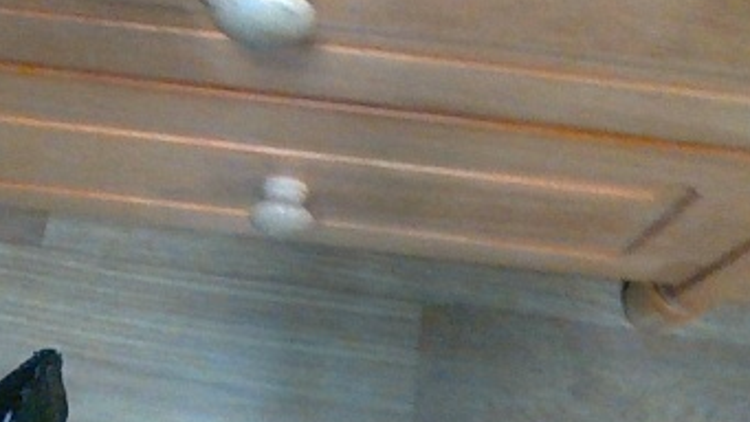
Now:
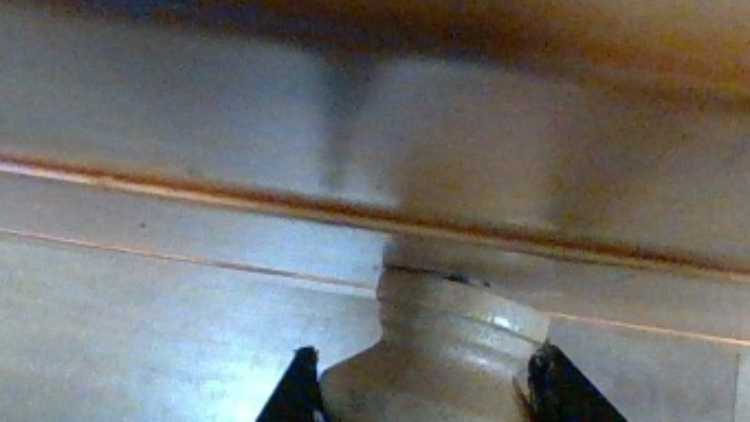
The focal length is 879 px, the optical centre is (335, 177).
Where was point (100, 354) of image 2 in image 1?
out of view
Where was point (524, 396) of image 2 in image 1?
on the gripper
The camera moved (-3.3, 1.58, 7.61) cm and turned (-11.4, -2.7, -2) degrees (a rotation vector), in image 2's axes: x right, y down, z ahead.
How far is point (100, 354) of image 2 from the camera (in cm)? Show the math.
Match in image 1: out of view, so can't triangulate
Depth by eye ≈ 40.5 cm
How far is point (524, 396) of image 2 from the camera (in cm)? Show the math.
Match in image 1: it moves with the camera, so can't triangulate
Depth by eye ≈ 8.9 cm
